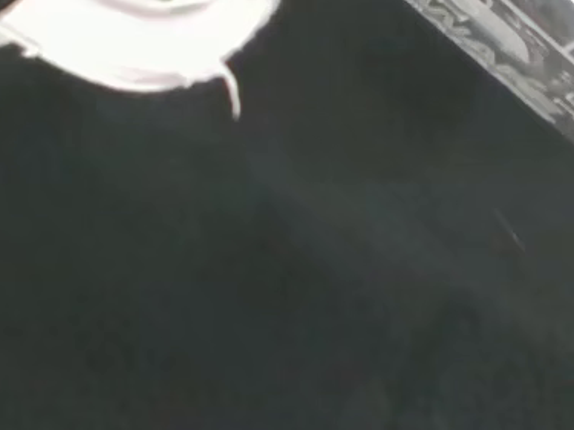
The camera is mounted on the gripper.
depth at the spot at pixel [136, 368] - 10.1 inches
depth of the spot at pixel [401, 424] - 10.9 inches
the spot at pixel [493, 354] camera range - 11.4 inches
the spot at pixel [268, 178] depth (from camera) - 10.9 inches
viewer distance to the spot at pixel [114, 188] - 10.4 inches
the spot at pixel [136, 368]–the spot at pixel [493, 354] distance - 4.3 inches
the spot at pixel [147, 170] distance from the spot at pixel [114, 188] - 0.4 inches
